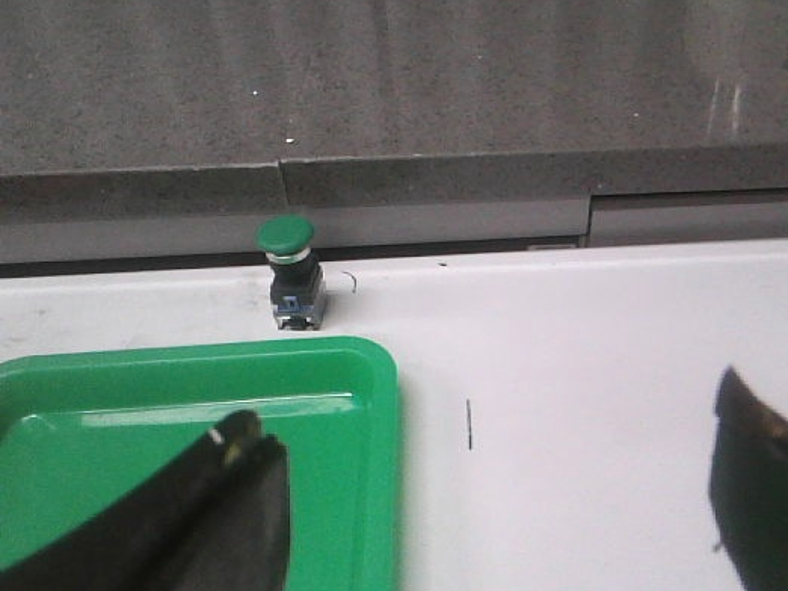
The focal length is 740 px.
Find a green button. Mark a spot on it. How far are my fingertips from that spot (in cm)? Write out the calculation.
Where the fingertips would meet: pixel (497, 458), depth ≈ 11.7 cm
Green button: pixel (283, 235), depth ≈ 49.1 cm
Forward = object depth − fingertip depth = 49.1 − 11.7 = 37.4 cm
Right of the fingertips ≈ -13.2 cm
Down from the fingertips ≈ -4.5 cm
Total distance = √(forward² + right² + down²) = √(37.4² + (-13.2)² + (-4.5)²) = 39.9 cm
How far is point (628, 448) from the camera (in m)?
0.444
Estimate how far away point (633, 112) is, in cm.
57.5
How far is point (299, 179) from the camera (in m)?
0.533
